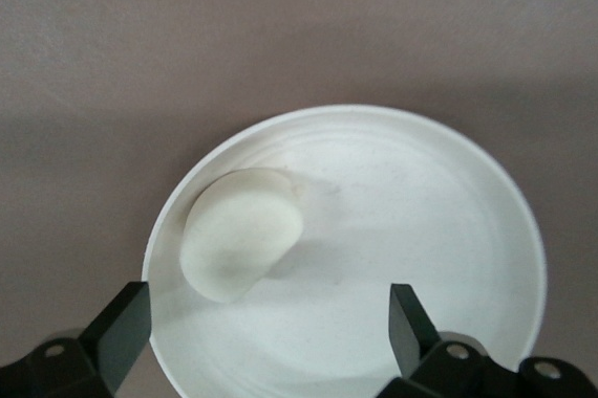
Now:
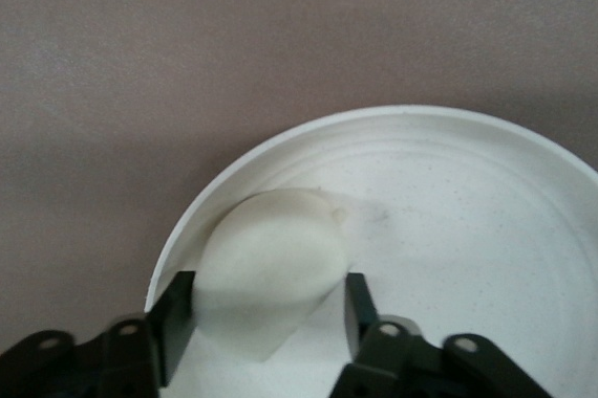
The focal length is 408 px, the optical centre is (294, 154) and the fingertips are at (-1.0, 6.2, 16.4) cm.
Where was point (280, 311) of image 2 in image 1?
[250, 263]
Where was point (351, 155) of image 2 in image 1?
[312, 141]
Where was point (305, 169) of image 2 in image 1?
[274, 151]
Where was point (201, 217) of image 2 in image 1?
[189, 190]
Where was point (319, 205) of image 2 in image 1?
[283, 182]
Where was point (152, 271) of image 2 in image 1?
[149, 234]
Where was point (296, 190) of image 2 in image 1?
[266, 169]
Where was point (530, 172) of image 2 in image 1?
[449, 158]
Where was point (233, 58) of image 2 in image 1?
[216, 59]
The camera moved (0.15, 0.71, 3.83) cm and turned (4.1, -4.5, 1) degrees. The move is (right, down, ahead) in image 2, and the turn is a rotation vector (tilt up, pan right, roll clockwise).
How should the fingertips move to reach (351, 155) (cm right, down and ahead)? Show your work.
In image 1: (312, 141)
Lens distortion: small
Corrected for the turn = (312, 141) rotated by (-4.1, 4.5, -1) degrees = (344, 170)
Parallax in y = 170 - 155 = 15 px
Pixels from centre = 170 - 154 = 16 px
Depth = (focal length * move down - pixels from centre * move ahead) / parallax = (408 * 0.71 - 16 * 3.83) / 15 = (289.68 - 61.28) / 15 = 228.4 / 15 = 15.2 cm
Right of the camera = (x - centre x) * depth / focal length = (351 - 294) * 15.2 / 408 = 2.1 cm
Down from the camera = (y - centre y) * depth / focal length = (155 - 154) * 15.2 / 408 = 0.0 cm
Offset = (right, down, depth) - fingertips = (2.1, 0.0, 15.2) - (-1.0, 6.2, 16.4) = (3.1, -6.2, -1.2) cm
Between the fingers? no
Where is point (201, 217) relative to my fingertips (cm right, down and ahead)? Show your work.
In image 1: (189, 190)
Lens distortion: small
Corrected for the turn = (189, 190) rotated by (-4.1, 4.5, -1) degrees = (223, 220)
Parallax in x = 223 - 201 = 22 px
Pixels from centre = 223 - 294 = -71 px
Depth = (focal length * move right - pixels from centre * move ahead) / parallax = (408 * 0.15 - (-71) * 3.83) / 22 = (61.2 - (-271.93)) / 22 = 333.13 / 22 = 15.1 cm
Right of the camera = (x - centre x) * depth / focal length = (201 - 294) * 15.1 / 408 = -3.4 cm
Down from the camera = (y - centre y) * depth / focal length = (217 - 154) * 15.1 / 408 = 2.3 cm
Offset = (right, down, depth) - fingertips = (-3.4, 2.3, 15.1) - (-1.0, 6.2, 16.4) = (-2.4, -3.9, -1.3) cm
Between the fingers? no
